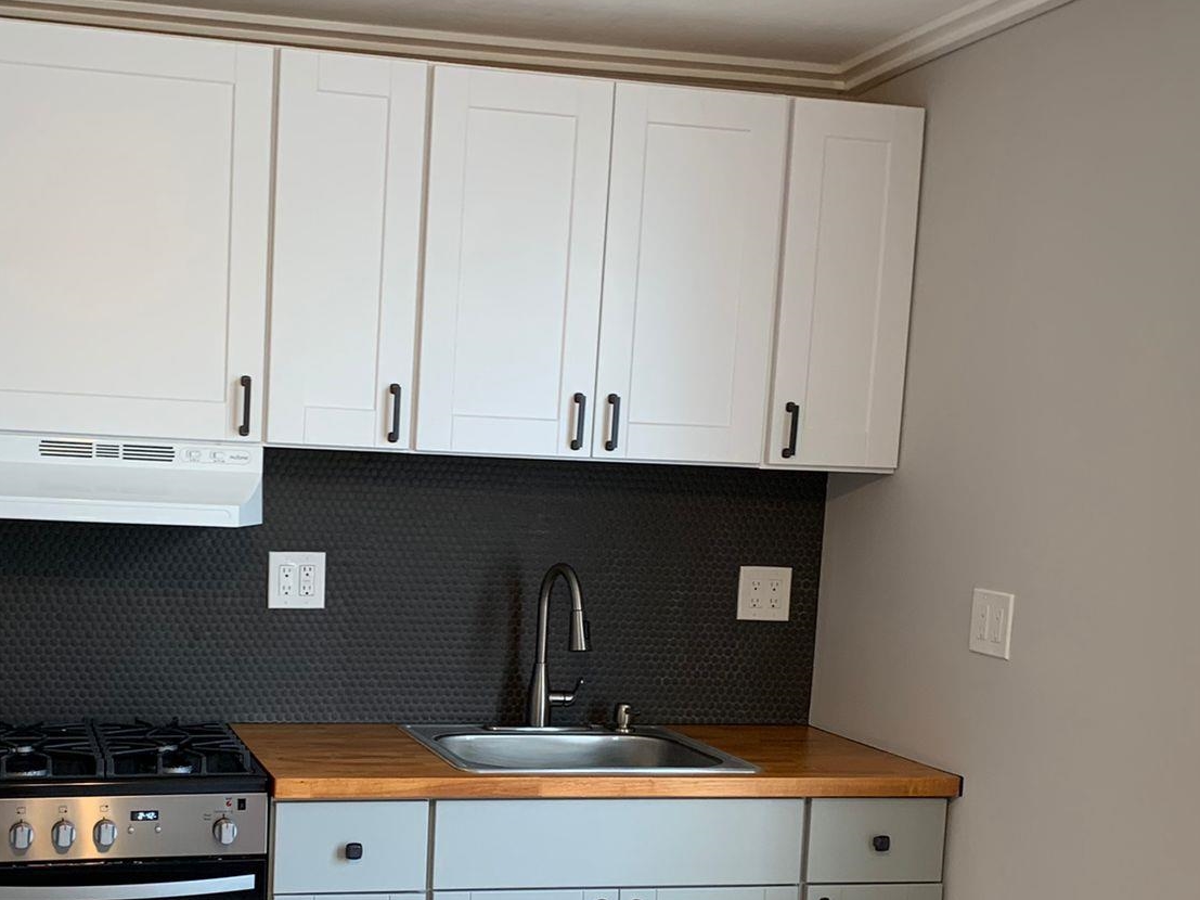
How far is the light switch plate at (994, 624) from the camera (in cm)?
324.4
